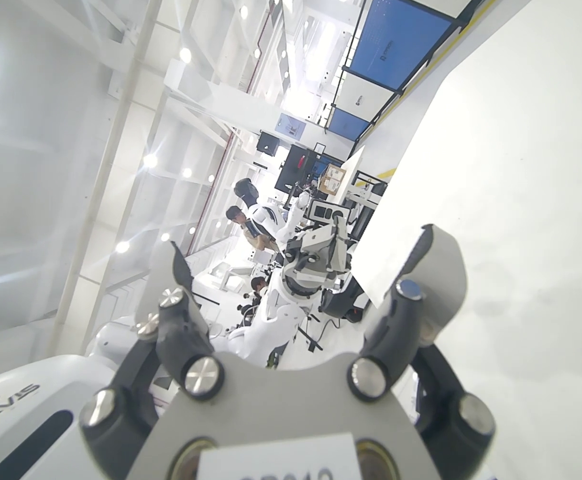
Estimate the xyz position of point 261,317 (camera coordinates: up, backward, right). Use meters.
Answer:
(-0.154, -0.444, -0.054)

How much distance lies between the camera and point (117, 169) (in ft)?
12.099

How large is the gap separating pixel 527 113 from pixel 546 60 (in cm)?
7.9

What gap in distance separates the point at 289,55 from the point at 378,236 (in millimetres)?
6194

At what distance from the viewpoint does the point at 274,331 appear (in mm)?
437

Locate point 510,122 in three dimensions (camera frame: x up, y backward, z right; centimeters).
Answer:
(16.0, -27.7, 29.8)

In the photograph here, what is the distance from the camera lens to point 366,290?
49.9cm

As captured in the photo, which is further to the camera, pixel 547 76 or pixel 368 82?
pixel 368 82

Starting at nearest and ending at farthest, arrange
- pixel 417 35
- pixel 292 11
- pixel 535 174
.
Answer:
pixel 535 174 < pixel 417 35 < pixel 292 11

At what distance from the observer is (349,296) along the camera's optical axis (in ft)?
6.286

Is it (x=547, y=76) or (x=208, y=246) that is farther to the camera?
(x=208, y=246)

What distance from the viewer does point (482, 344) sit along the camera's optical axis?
0.209 m

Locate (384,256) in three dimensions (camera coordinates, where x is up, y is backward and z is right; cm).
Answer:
(-3.4, -47.6, 21.2)

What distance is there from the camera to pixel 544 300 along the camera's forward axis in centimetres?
17.5

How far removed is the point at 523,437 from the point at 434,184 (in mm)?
362

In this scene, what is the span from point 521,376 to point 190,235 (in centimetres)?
628.1

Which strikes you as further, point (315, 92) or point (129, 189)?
point (315, 92)

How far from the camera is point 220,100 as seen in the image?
385.0cm

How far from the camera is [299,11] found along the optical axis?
4.565 meters

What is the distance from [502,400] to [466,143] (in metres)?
0.363

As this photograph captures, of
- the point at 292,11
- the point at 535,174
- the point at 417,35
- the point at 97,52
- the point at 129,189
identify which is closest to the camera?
the point at 535,174

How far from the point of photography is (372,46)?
2.757 meters

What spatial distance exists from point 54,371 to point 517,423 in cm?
50.8
